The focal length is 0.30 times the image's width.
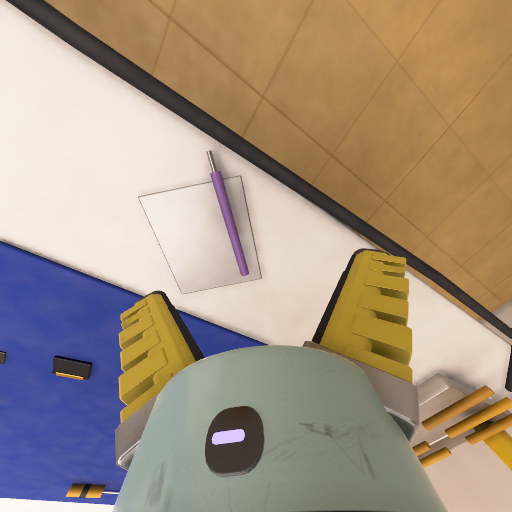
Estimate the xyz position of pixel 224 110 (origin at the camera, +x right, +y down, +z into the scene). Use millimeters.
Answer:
(-134, -619, 768)

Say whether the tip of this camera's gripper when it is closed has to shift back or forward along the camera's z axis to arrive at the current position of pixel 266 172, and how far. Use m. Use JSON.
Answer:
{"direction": "forward", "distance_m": 0.084}

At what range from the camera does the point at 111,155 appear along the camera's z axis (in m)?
0.188

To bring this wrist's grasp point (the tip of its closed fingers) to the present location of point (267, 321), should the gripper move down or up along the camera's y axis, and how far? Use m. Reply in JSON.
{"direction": "down", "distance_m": 0.088}

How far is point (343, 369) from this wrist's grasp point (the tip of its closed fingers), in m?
0.077

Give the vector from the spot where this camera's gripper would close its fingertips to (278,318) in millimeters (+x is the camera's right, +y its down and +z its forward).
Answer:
(35, 83, 185)

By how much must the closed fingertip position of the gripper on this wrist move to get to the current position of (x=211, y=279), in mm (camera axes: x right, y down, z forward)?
(-65, 11, 139)

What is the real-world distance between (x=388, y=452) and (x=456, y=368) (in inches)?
23.88

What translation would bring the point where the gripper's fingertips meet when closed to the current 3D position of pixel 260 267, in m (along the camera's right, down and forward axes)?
(0.004, -0.005, 0.141)

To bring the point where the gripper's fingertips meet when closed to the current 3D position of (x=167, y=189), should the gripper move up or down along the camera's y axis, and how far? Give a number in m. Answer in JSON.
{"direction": "up", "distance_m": 0.097}

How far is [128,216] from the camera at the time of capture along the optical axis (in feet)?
0.706

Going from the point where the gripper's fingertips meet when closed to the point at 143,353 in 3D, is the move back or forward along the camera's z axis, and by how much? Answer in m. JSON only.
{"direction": "back", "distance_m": 0.046}

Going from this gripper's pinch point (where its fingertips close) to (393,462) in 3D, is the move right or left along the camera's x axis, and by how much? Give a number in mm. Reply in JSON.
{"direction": "right", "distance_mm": 20}

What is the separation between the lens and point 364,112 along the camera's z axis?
807mm

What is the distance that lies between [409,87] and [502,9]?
0.376m

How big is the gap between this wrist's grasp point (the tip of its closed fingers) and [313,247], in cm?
15.8

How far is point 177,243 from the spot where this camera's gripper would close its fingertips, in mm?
157

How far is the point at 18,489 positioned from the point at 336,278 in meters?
0.980

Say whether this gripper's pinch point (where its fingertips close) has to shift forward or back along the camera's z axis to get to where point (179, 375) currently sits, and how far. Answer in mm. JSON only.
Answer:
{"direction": "back", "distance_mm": 71}

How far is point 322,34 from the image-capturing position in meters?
0.692
